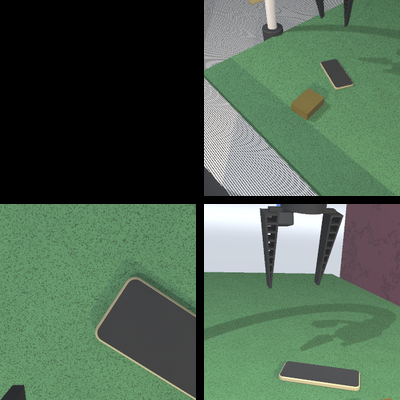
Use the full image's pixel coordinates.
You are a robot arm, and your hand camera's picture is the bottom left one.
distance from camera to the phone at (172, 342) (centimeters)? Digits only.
26

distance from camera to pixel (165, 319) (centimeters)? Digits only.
25

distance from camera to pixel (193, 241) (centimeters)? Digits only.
25

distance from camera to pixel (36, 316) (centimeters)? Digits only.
26

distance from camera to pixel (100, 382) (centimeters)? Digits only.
27

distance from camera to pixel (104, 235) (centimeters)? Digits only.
25

